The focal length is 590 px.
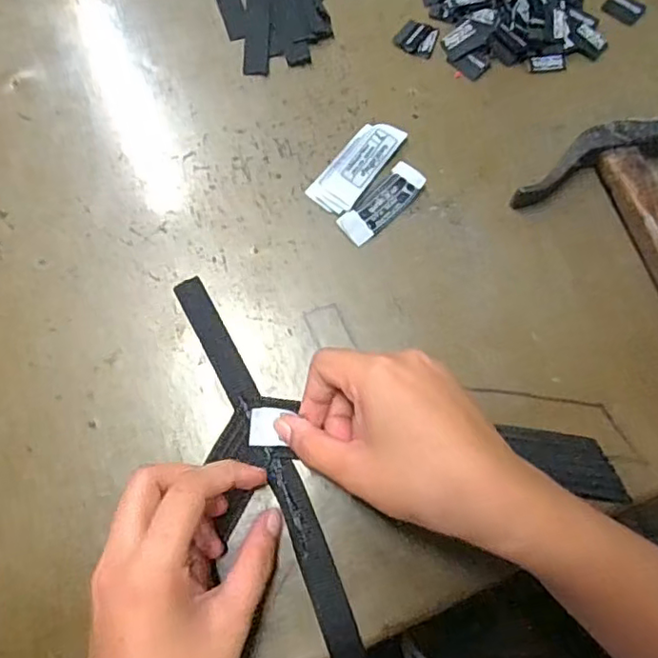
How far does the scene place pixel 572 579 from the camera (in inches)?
10.07

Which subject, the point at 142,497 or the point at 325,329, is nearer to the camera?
the point at 142,497

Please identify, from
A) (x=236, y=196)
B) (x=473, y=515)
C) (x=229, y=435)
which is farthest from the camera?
(x=236, y=196)

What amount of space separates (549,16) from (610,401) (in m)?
0.26

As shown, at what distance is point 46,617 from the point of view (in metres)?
0.30

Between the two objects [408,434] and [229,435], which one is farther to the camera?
[229,435]

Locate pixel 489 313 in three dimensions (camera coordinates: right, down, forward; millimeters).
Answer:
(93, -10, 343)

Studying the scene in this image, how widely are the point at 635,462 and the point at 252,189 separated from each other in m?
0.27

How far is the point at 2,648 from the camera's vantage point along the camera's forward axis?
11.75 inches

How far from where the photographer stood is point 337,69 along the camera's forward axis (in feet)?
1.26

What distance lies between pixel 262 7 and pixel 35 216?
207mm

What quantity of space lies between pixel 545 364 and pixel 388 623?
161 mm

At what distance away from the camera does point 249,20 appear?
1.279 feet

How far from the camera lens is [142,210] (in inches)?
14.00

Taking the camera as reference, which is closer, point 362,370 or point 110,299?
point 362,370

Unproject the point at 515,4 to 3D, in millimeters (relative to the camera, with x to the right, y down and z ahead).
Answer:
(127, -222, 390)

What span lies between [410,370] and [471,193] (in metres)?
0.15

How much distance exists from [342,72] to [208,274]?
6.52 inches

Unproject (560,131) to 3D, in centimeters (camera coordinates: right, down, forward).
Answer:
(15.1, -12.9, 37.9)

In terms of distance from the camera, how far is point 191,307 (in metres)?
0.34

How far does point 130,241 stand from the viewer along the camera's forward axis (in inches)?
13.79

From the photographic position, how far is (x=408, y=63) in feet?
1.27

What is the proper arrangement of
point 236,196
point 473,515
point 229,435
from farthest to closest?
point 236,196 > point 229,435 > point 473,515
